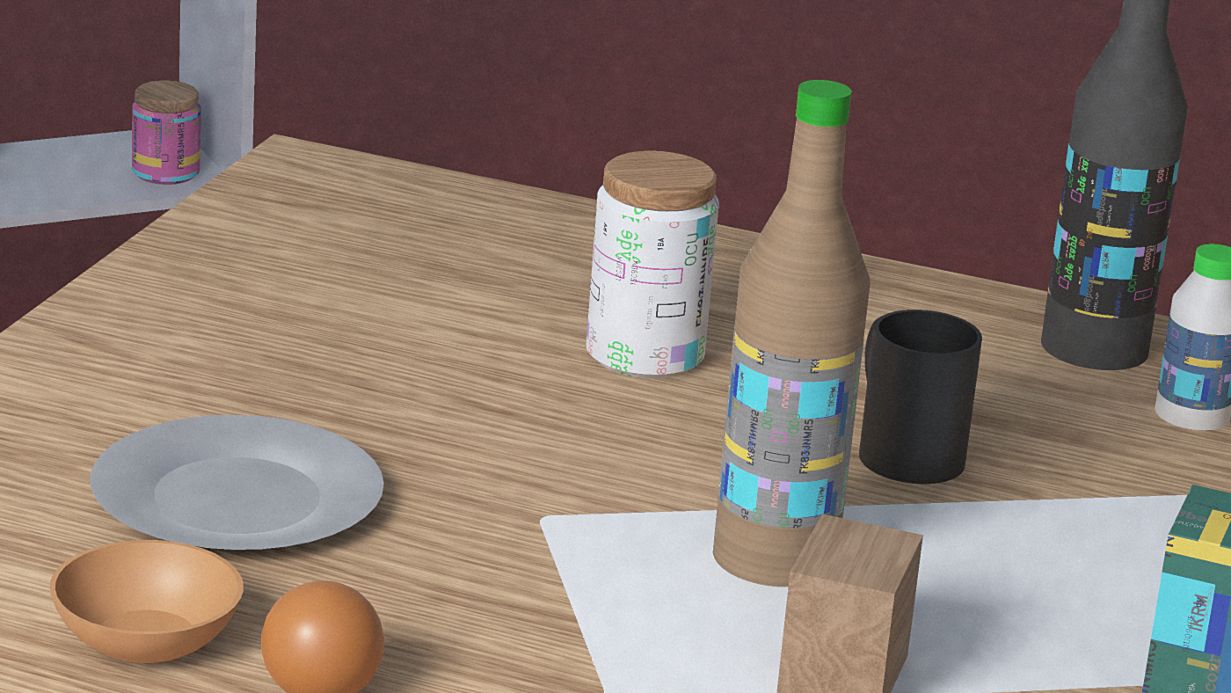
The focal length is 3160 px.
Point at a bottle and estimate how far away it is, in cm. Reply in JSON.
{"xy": [794, 358], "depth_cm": 181.5}
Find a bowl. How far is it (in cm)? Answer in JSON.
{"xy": [146, 598], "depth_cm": 179.5}
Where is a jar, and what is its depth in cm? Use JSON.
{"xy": [652, 264], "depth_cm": 208.7}
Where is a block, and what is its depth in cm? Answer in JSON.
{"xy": [849, 609], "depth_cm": 172.9}
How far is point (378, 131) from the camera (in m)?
4.781
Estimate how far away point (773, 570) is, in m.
1.874
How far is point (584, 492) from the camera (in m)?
1.972
